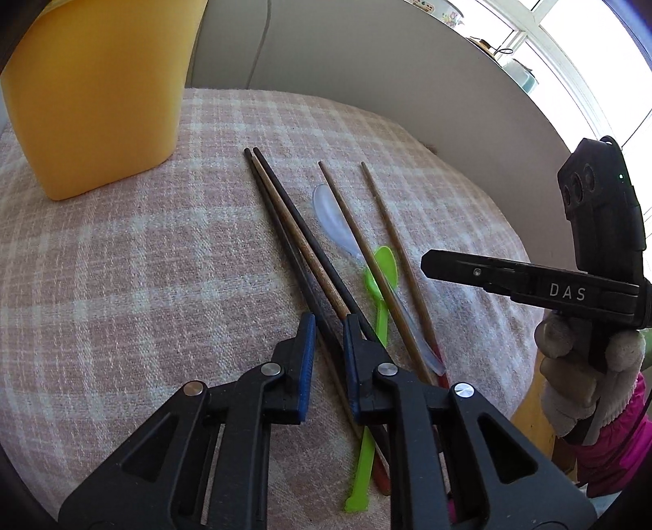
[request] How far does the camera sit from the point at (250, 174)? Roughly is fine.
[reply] 7in
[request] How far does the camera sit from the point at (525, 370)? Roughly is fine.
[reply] 8in
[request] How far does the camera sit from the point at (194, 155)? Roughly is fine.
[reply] 6in
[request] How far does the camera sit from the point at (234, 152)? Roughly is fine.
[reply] 7in
